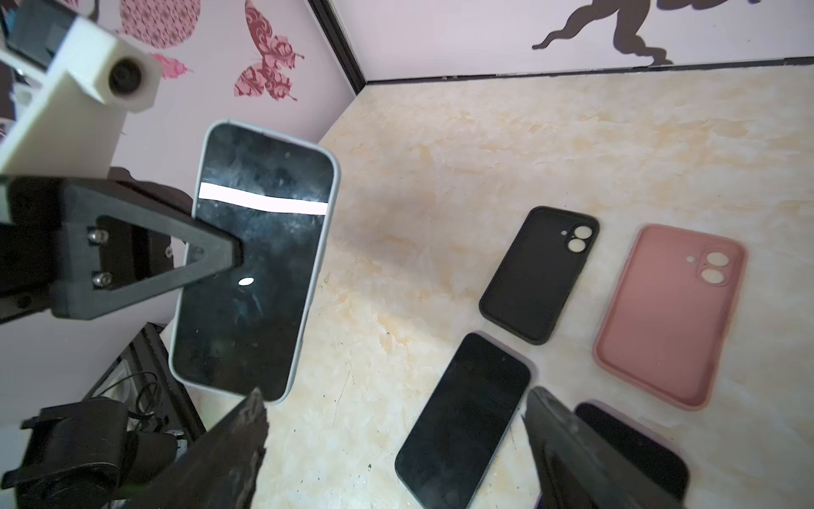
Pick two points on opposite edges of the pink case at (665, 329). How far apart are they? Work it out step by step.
True size ~ 15.5 cm
Edges: (645, 391), (699, 232)
Apparent size = sqrt((699 - 645)**2 + (391 - 232)**2) = 168 px
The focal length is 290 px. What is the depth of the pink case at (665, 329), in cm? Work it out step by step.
Depth = focal length * true size / apparent size = 290 * 15.5 / 168 = 26.8 cm
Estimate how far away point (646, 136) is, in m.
0.349
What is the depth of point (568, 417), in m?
0.076
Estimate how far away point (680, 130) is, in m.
0.335
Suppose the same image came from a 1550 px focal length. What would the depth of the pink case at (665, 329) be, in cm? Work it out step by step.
Depth = focal length * true size / apparent size = 1550 * 15.5 / 168 = 143.0 cm
